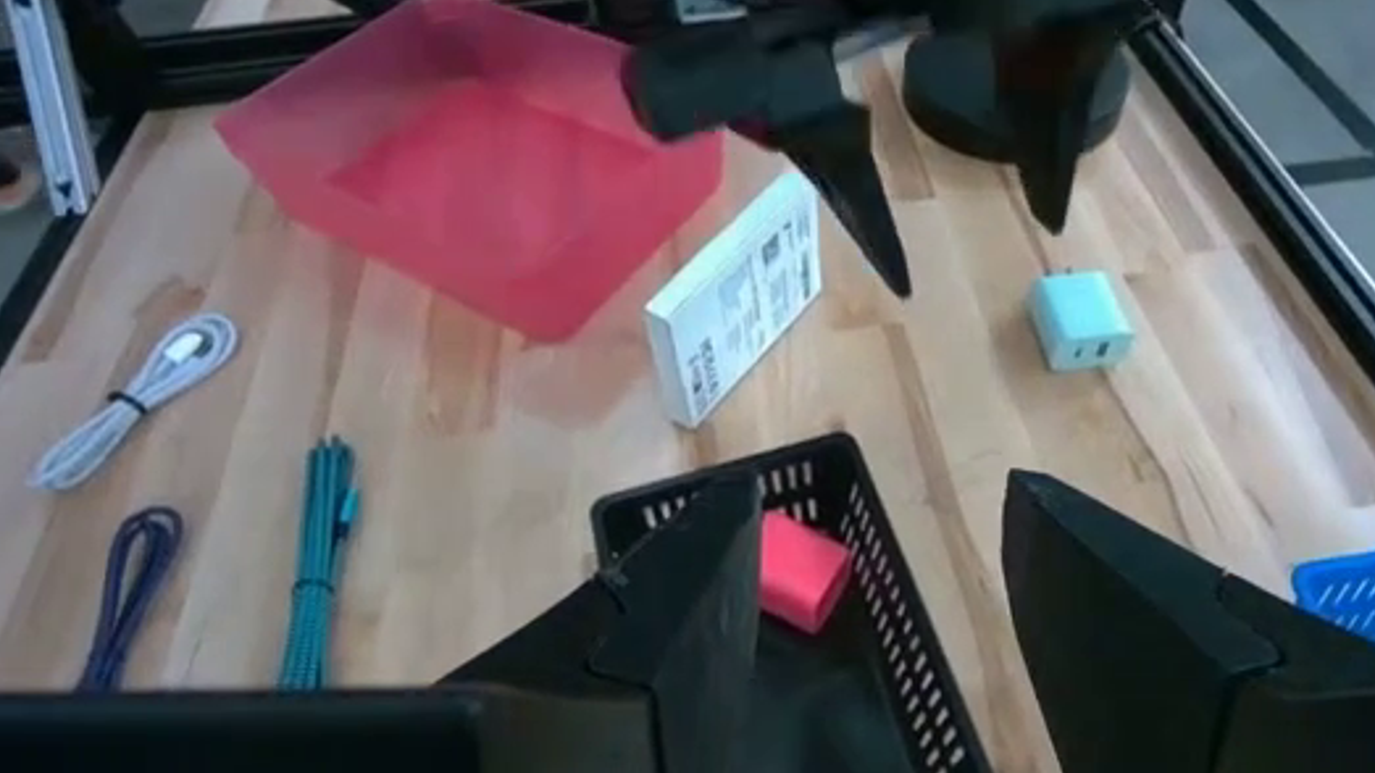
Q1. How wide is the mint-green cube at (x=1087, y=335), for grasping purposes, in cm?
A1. 4.2 centimetres.

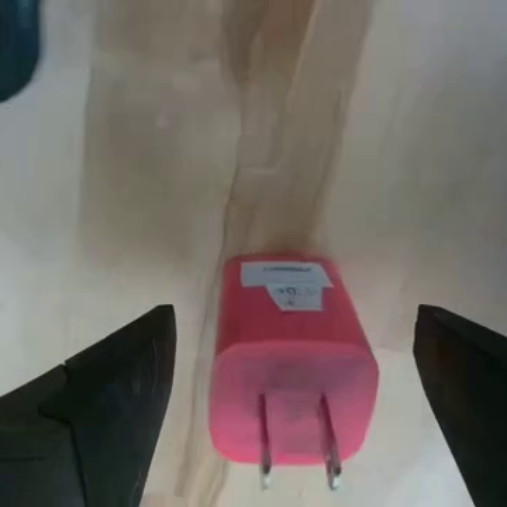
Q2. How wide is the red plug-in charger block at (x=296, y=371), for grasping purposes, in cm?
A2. 3.2 centimetres.

